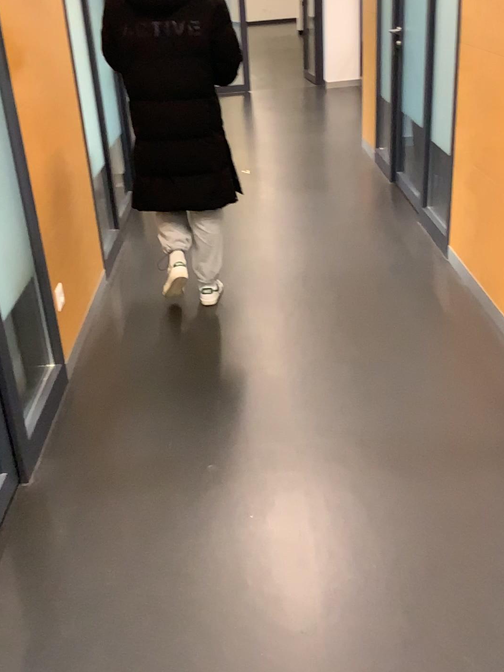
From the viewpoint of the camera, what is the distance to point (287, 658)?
1797 mm

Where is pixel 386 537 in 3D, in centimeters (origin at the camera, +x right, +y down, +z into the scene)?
(37, 56, 214)

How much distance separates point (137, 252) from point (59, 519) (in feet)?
7.69

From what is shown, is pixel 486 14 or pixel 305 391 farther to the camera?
pixel 486 14

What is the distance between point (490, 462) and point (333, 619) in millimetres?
812

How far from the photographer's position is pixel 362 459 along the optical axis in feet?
8.13

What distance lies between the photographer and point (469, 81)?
344 centimetres

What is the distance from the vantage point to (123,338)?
11.1 ft

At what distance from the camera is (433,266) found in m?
3.91

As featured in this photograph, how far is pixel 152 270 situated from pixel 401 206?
175 centimetres

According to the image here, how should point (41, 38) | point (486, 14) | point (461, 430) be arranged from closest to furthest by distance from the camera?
point (461, 430) < point (41, 38) < point (486, 14)

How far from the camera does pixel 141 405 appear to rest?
286cm

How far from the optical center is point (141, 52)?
3.10 meters

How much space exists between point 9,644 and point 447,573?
3.67ft

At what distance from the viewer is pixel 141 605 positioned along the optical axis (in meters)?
1.97

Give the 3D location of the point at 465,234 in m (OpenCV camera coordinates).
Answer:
(1.04, -0.49, 3.70)

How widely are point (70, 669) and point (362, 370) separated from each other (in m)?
1.61

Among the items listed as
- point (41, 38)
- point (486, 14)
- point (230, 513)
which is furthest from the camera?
point (486, 14)

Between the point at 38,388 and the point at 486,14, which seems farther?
the point at 486,14

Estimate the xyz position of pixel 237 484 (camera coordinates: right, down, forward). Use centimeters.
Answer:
(-5, 47, 240)

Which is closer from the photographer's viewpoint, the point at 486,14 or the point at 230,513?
the point at 230,513

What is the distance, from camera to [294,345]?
3.23 m

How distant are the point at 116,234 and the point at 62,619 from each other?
3.05 m
